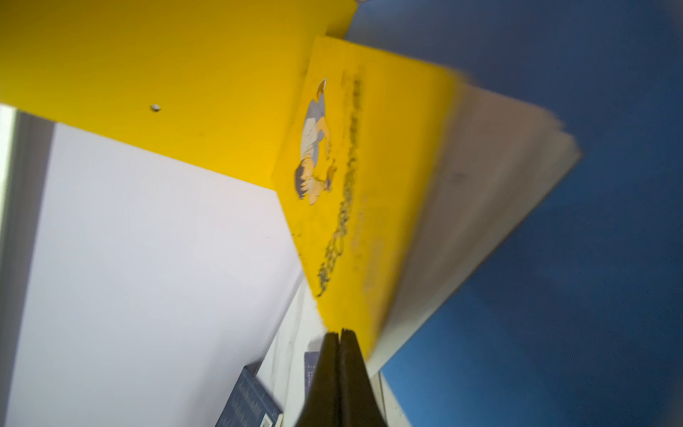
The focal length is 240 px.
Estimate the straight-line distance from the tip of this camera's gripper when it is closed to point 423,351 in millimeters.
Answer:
43

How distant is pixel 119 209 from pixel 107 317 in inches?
6.70

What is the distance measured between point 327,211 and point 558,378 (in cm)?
12.1

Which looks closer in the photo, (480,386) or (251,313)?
(480,386)

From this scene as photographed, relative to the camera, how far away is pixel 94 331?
0.355 meters

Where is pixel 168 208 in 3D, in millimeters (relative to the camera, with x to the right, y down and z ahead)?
(-235, 2, 334)

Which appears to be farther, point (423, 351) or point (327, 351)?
point (423, 351)

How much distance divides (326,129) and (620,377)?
0.168 metres

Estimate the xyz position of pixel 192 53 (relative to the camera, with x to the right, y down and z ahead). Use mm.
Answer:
(-120, -119, 199)

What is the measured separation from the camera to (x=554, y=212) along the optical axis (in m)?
0.082

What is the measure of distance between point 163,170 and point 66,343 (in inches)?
11.03

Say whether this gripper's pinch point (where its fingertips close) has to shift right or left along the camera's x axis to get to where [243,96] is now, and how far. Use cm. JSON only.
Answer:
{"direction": "left", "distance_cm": 8.8}

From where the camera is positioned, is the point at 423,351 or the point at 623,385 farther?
the point at 423,351

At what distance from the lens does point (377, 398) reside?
28.0 cm

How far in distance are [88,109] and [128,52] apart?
0.172ft

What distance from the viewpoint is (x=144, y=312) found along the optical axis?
0.380 metres

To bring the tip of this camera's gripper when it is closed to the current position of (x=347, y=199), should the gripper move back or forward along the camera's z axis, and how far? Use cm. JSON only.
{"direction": "forward", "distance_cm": 4.4}

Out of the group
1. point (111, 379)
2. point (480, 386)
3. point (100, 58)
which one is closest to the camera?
point (480, 386)

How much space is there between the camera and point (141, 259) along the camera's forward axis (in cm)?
34.4

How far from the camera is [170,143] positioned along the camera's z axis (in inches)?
8.68

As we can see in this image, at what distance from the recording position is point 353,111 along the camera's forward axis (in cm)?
14.4

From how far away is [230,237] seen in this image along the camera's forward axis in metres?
0.397

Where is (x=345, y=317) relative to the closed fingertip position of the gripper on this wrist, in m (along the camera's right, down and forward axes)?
(0.005, 0.004, 0.031)

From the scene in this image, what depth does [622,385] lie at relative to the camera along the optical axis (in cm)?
6.5

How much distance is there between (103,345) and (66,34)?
412 mm

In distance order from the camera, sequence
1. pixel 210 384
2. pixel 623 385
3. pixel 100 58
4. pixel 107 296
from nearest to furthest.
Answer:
pixel 623 385
pixel 100 58
pixel 107 296
pixel 210 384

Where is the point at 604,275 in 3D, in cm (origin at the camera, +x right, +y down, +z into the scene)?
(7.9, 1.9, 7.1)
